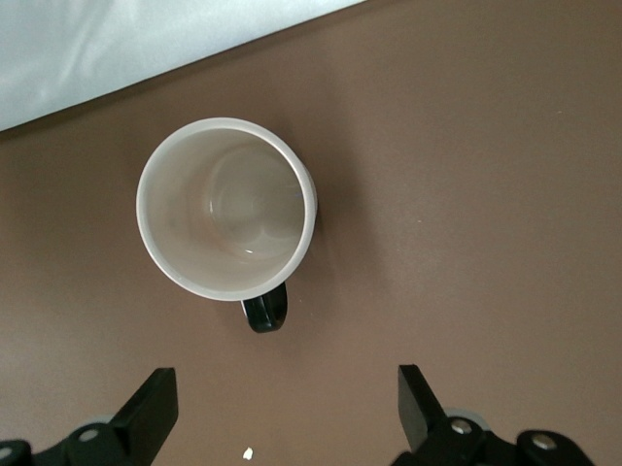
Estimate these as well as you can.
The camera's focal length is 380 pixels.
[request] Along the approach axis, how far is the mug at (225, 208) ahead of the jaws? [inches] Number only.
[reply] 5.1
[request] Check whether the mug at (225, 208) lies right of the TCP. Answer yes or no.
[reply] no
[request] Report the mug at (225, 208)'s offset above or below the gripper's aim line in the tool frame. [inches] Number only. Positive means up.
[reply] 2.6
